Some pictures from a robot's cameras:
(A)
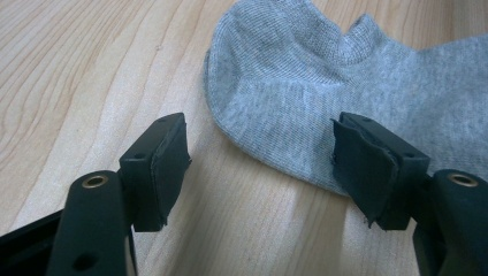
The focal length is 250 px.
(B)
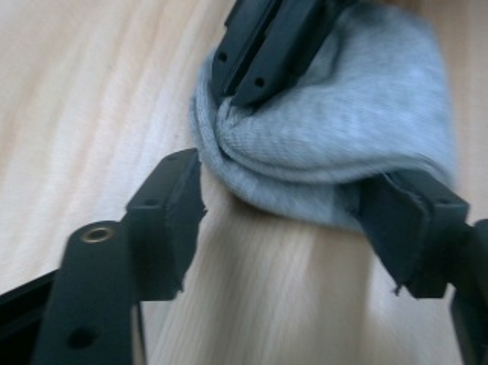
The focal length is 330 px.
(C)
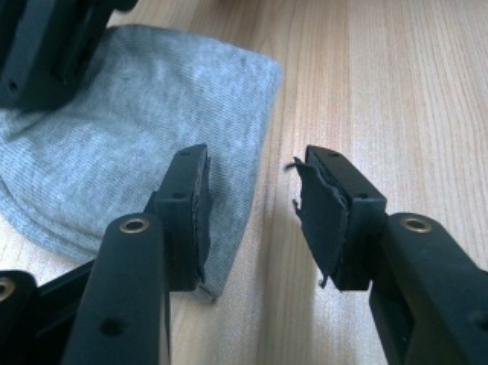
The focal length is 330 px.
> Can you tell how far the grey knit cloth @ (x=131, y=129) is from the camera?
The estimated depth of the grey knit cloth @ (x=131, y=129) from the camera is 9.9 cm.
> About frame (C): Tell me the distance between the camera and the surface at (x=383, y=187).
The surface at (x=383, y=187) appears at a camera distance of 12.2 cm.
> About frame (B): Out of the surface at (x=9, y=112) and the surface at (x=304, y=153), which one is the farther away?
Of the surface at (x=9, y=112) and the surface at (x=304, y=153), the one farther from the camera is the surface at (x=9, y=112).
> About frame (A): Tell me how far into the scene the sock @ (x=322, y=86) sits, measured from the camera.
The sock @ (x=322, y=86) appears at a camera distance of 10.8 cm.
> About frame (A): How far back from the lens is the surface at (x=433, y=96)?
Looking through the camera, the surface at (x=433, y=96) is about 10.7 cm away.
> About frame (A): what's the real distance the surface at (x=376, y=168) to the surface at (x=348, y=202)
The distance from the surface at (x=376, y=168) to the surface at (x=348, y=202) is 3.5 cm.
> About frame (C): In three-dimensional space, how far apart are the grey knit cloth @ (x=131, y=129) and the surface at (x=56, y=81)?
In the real scene, the grey knit cloth @ (x=131, y=129) and the surface at (x=56, y=81) are separated by 2.8 cm, point to point.
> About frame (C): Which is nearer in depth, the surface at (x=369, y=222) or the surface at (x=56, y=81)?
In the depth comparison of the surface at (x=369, y=222) and the surface at (x=56, y=81), the closer one is the surface at (x=369, y=222).
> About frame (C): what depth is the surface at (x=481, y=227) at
The estimated depth of the surface at (x=481, y=227) from the camera is 11.7 cm.
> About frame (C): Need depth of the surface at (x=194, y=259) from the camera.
Along the camera's viewing axis, the surface at (x=194, y=259) is 6.7 cm out.
